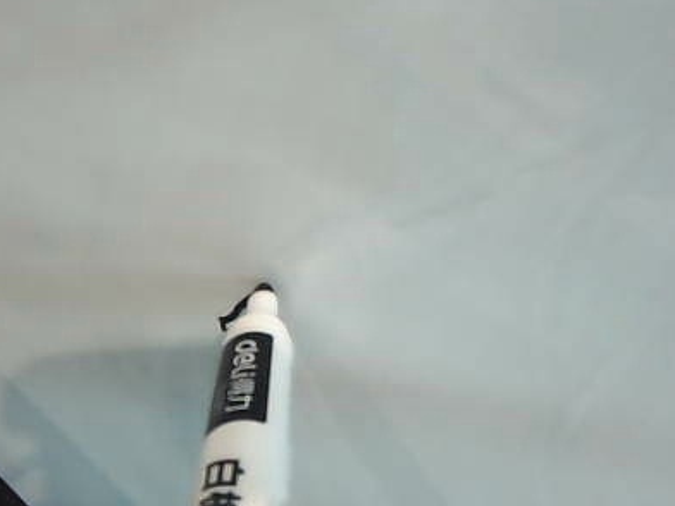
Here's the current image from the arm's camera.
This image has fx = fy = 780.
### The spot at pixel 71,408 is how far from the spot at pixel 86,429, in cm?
roughly 1.0 cm

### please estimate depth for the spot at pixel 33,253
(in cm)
That's 24.9 cm.

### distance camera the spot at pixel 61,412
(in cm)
Depth: 29.3 cm.

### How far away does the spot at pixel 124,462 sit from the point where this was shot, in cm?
The depth is 27.9 cm.

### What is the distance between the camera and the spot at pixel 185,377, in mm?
Its depth is about 230 mm.

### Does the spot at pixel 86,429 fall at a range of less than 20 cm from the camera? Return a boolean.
False

